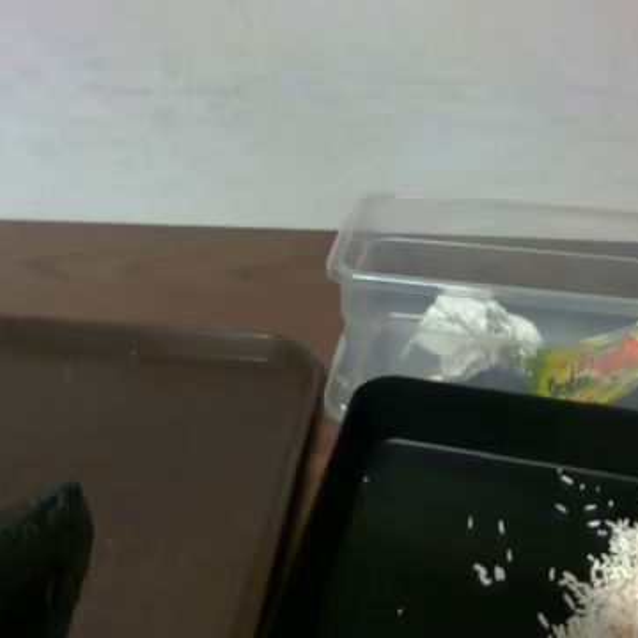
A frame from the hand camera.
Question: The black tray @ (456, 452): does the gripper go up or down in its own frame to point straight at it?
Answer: down

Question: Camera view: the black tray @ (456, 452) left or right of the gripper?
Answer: right

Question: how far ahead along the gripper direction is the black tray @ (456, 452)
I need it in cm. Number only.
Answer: 20.4

